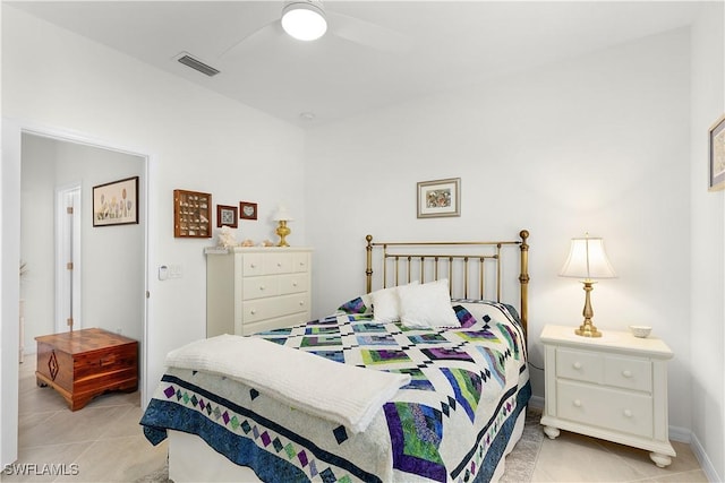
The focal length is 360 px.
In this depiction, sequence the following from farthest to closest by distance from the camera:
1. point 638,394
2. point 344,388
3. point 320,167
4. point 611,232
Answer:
point 320,167 → point 611,232 → point 638,394 → point 344,388

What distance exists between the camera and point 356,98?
343 cm

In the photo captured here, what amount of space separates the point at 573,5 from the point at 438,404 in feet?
7.74

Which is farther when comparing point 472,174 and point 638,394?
point 472,174

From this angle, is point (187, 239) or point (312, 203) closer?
point (187, 239)

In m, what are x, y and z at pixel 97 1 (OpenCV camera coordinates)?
(-1.56, -1.42, 2.10)

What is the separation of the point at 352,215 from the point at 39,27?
2.72 meters

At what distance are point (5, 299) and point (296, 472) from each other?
204 cm

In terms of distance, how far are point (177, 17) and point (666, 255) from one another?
3.52 metres

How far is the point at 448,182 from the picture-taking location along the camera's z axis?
3.22 meters

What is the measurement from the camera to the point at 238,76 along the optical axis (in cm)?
299

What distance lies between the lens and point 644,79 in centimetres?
245

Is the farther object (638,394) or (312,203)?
(312,203)

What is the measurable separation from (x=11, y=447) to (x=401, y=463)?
2.41 meters

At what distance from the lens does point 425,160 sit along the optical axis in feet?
11.1

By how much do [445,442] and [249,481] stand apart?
0.89 m

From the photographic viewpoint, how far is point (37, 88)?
2.22m

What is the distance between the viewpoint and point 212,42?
2.49 m

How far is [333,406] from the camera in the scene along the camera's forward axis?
4.03 ft

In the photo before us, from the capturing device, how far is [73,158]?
4.00 meters

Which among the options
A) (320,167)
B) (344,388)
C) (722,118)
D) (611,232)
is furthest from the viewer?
(320,167)

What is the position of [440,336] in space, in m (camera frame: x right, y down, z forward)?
(0.49, 0.60, 2.24)

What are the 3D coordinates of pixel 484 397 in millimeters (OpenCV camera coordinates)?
(567, 728, 1659)
